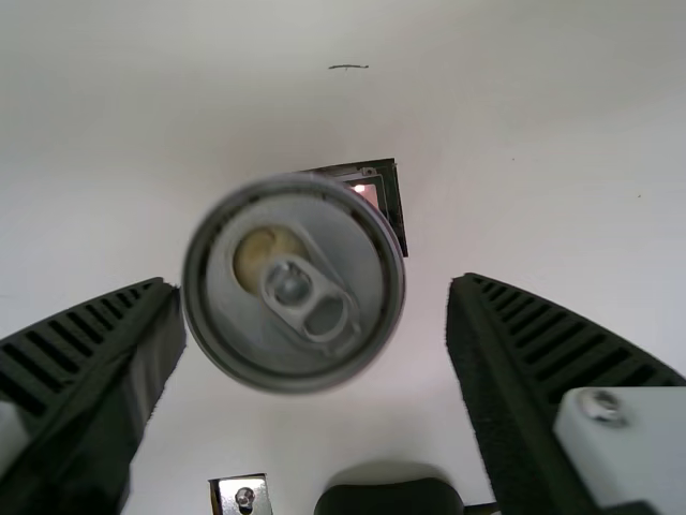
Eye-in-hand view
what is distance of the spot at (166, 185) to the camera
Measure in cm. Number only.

26

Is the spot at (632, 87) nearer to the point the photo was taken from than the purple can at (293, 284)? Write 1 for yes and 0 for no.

0

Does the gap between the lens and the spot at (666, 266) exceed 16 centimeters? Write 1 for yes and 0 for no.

1

